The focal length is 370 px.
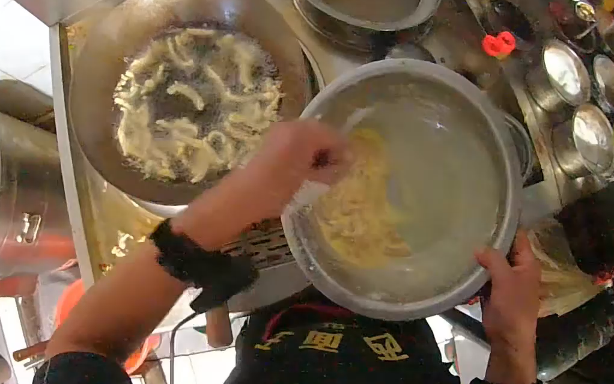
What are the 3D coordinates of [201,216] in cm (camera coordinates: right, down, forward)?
(-9.0, 2.1, 30.7)

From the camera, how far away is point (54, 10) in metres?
0.624

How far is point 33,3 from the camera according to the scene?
1.835 ft

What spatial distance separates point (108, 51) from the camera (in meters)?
0.614

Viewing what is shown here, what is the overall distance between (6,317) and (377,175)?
5.420 feet

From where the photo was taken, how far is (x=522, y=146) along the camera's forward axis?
63.9 centimetres

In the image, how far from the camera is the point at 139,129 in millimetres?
584

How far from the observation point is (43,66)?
0.915m

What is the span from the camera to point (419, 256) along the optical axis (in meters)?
0.479

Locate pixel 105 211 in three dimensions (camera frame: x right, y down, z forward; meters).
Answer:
(-0.389, 0.035, 0.642)

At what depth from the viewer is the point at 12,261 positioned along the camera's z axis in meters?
0.800

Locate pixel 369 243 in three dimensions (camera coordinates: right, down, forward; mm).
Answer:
(88, 69, 501)

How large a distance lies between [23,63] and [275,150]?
110.3 cm

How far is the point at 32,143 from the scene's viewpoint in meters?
0.747
